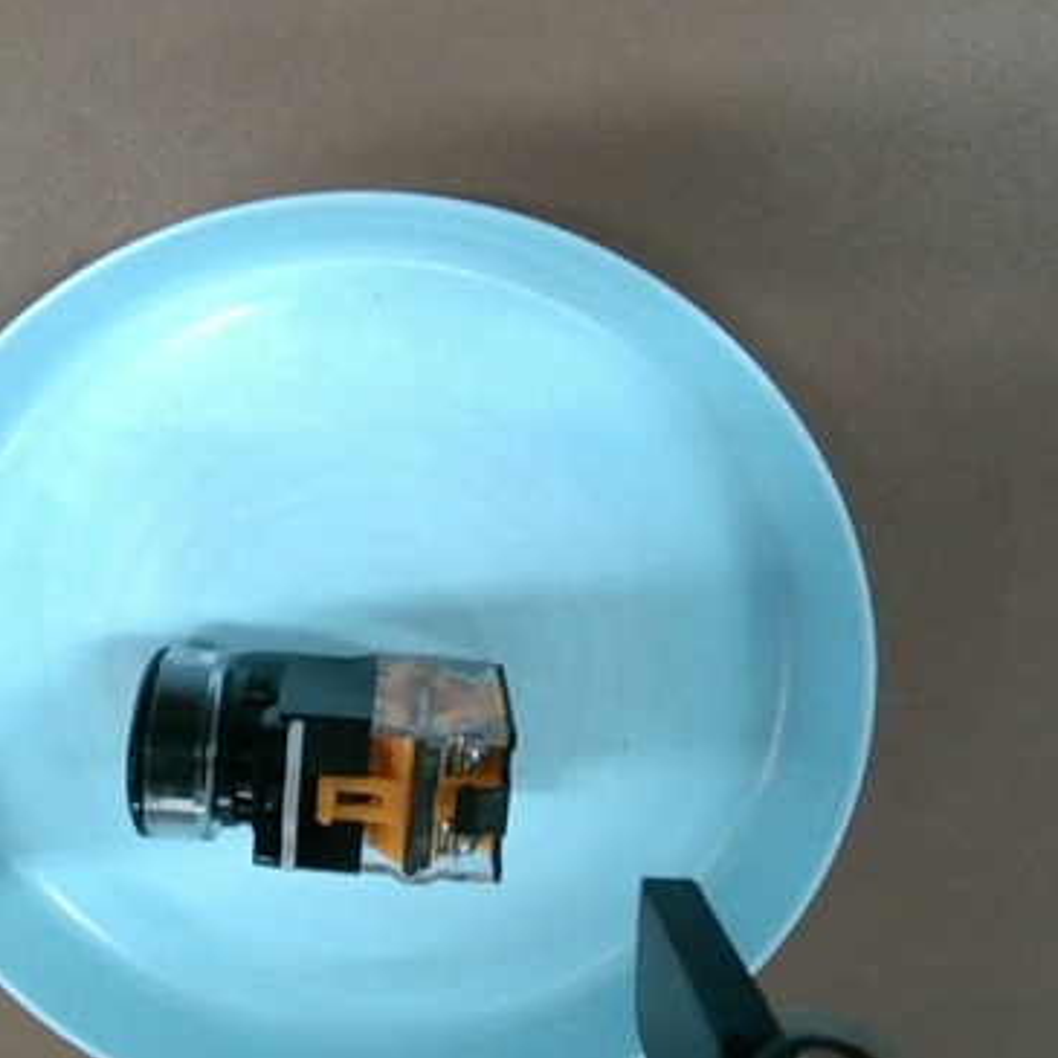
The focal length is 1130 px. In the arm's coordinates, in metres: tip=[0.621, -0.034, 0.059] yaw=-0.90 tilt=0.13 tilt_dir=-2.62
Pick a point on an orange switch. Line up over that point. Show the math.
Orange switch: at (326, 769)
Where the gripper would land: (320, 838)
Error right in the image ~ 0.001 m
Error up in the image ~ 0.013 m
Image right, in the arm's axes = (cos(yaw), sin(yaw)) = (cos(-0.90), sin(-0.90)) = (0.622, -0.783)
Image up, in the arm's axes = (-sin(yaw), cos(yaw)) = (0.783, 0.622)
Move = error right * image right + error up * image up = 0.001 * (0.622, -0.783) + 0.013 * (0.783, 0.622) = (0.011, 0.007) m
New position = tip + move = (0.621, -0.034) + (0.011, 0.007) = (0.632, -0.027) m
Length of the move = sqrt(0.011**2 + 0.007**2) = 0.013 m
Lined up before moving (within 0.02 m)? 0.013 < 0.02, so yes
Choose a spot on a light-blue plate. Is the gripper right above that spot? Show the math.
Light-blue plate: at (369, 447)
Where the gripper would land: (320, 838)
Error right in the image ~ 0.008 m
Error up in the image ~ 0.064 m
Image right, in the arm's axes = (cos(yaw), sin(yaw)) = (cos(-0.90), sin(-0.90)) = (0.622, -0.783)
Image up, in the arm's axes = (-sin(yaw), cos(yaw)) = (0.783, 0.622)
Move = error right * image right + error up * image up = 0.008 * (0.622, -0.783) + 0.064 * (0.783, 0.622) = (0.055, 0.034) m
New position = tip + move = (0.621, -0.034) + (0.055, 0.034) = (0.676, 0.000) m
Length of the move = sqrt(0.055**2 + 0.034**2) = 0.065 m
Lined up (within 0.02 m)? 0.065 >= 0.02, so no
